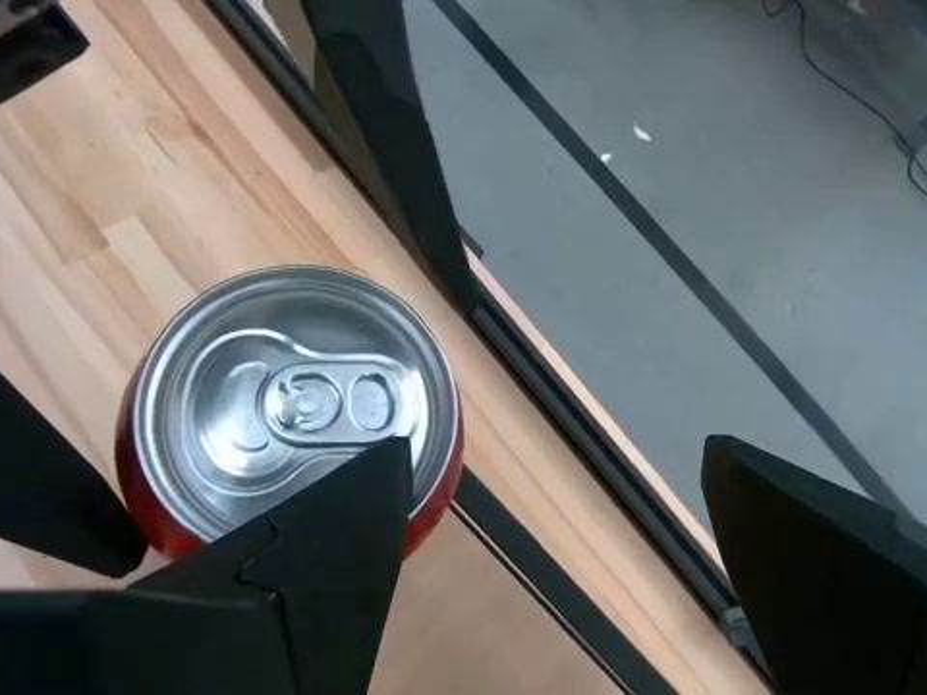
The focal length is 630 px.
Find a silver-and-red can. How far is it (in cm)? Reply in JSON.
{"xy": [292, 369], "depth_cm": 11.8}
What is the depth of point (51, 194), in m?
0.379
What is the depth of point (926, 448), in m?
1.687
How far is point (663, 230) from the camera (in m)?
1.700
